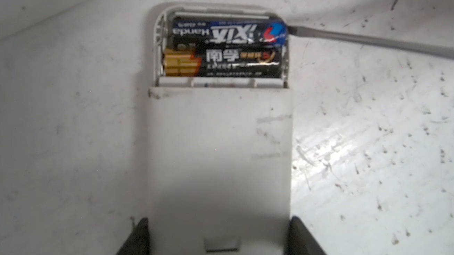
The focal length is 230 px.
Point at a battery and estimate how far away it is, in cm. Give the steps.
Pixel: (232, 61)
Opposite edges: (163, 59), (281, 61)
Size in the image = √((281 − 163)² + (61 − 59)²) = 118 px
Actual size ≈ 4.4 cm
Distance from the camera = focal length × actual size / size in the image = 230 × 4.4 / 118 = 8.6 cm
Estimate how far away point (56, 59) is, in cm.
9.3
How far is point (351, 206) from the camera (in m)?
0.104
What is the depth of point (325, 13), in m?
0.100
